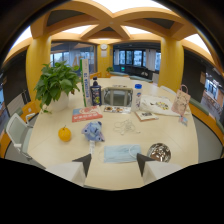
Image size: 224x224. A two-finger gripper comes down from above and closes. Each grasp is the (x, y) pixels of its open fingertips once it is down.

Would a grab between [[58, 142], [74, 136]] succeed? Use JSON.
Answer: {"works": false, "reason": "slips"}

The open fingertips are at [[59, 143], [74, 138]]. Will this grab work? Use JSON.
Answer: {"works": false, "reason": "misses"}

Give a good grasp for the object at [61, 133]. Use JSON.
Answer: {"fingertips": [[57, 136], [72, 131]]}

